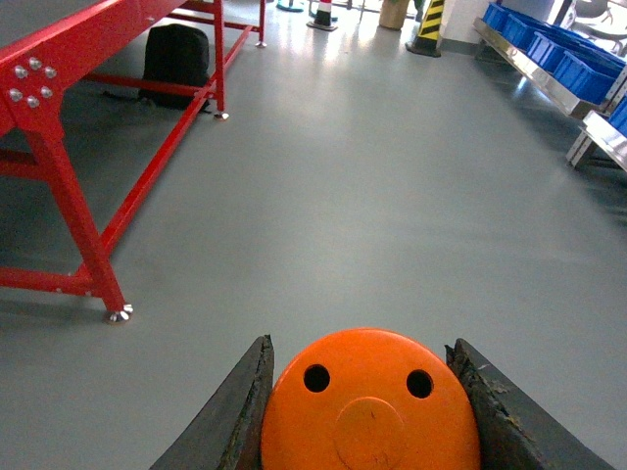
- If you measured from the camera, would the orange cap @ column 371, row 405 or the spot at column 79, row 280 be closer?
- the orange cap @ column 371, row 405
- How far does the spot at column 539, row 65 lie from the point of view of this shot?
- 2.708 m
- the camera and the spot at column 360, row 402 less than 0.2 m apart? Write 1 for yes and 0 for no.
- 1
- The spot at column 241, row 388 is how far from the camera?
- 0.073 m
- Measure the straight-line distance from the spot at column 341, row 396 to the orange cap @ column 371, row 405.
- 0.006 m
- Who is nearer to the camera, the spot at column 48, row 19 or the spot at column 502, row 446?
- the spot at column 502, row 446
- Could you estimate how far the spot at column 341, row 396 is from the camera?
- 0.079 m
